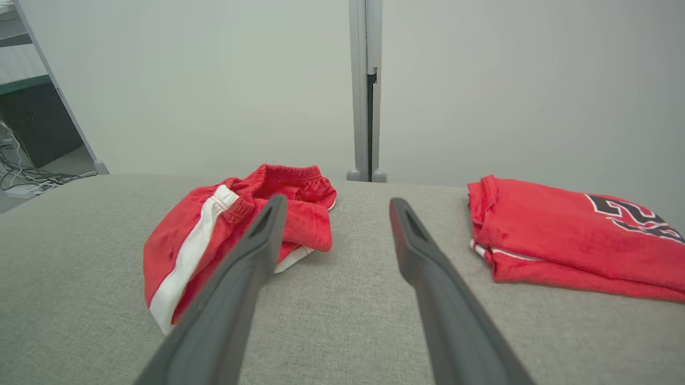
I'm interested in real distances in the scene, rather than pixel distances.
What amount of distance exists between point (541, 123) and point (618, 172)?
22.4 cm

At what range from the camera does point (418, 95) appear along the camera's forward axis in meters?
0.59

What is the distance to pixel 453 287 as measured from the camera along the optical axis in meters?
0.07

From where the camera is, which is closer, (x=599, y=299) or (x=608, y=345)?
(x=608, y=345)

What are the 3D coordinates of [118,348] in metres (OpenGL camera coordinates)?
(-0.180, -0.130, -0.202)

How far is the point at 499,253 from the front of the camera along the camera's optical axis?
9.48 inches

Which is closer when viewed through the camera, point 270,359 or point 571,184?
point 270,359

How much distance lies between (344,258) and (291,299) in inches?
2.62

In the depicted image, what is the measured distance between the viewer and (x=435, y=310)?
0.07m

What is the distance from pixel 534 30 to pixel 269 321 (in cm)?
64.8

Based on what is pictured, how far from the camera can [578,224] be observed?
257 millimetres

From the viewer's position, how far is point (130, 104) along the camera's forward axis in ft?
2.55

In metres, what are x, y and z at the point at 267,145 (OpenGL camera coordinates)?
(-0.206, 0.126, -0.740)

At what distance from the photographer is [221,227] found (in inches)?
8.17

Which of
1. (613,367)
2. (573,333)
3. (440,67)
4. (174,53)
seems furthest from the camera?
(174,53)

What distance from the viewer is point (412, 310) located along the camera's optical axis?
21.4cm

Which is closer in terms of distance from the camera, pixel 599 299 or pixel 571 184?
pixel 599 299

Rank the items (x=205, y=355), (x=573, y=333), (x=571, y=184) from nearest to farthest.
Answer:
(x=205, y=355) → (x=573, y=333) → (x=571, y=184)

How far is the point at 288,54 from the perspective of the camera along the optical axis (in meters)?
0.60

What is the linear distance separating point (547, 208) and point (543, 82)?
1.243 feet

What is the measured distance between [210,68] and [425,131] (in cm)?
56.6

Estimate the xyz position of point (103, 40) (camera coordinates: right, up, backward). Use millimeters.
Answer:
(-655, 412, -686)

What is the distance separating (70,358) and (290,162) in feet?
1.96
